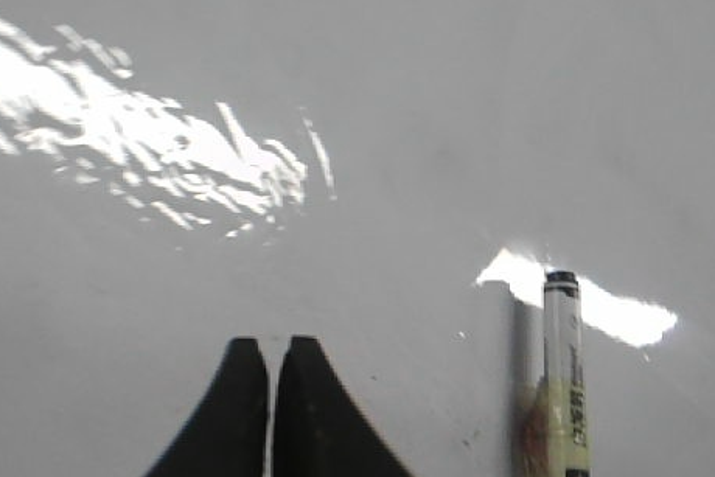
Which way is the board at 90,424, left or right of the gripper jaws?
left

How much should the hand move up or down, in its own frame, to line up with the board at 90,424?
down by 7.5 cm

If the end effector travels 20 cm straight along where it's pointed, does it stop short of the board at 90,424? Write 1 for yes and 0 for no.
0

